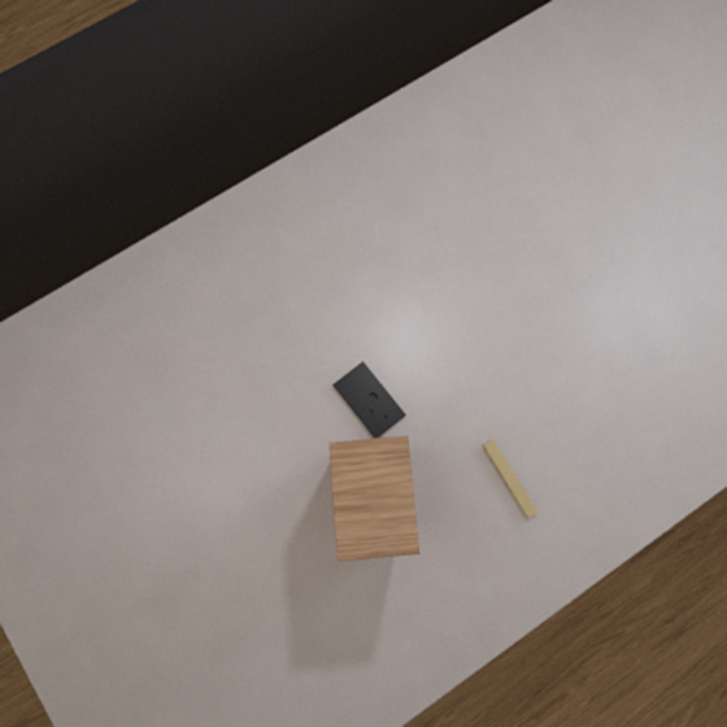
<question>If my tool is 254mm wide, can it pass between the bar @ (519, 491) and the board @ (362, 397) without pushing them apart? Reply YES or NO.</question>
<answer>NO</answer>
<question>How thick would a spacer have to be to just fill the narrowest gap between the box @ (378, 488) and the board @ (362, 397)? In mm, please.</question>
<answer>13mm</answer>
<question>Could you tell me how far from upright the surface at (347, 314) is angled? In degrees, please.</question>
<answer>90 deg</answer>
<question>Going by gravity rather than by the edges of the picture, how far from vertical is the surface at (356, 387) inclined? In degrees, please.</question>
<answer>90 deg</answer>
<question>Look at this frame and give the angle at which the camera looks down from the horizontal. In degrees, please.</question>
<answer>79 deg</answer>
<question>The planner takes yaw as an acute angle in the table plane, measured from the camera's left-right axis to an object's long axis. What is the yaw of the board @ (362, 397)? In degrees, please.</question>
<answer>52 deg</answer>
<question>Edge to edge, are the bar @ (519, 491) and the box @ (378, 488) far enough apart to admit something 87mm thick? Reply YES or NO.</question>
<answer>YES</answer>
